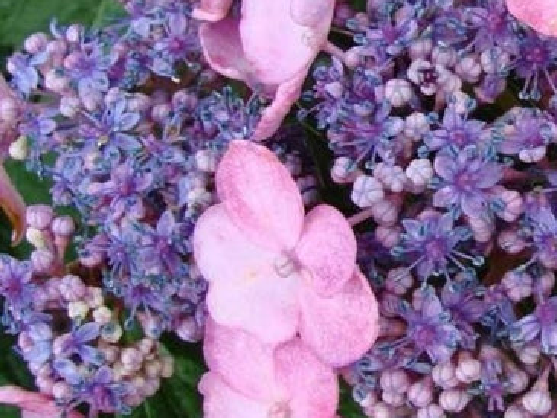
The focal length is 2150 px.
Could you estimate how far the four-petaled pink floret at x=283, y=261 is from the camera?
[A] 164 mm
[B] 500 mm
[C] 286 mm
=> C
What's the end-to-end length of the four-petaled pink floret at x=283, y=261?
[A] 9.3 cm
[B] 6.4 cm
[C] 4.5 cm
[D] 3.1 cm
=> D
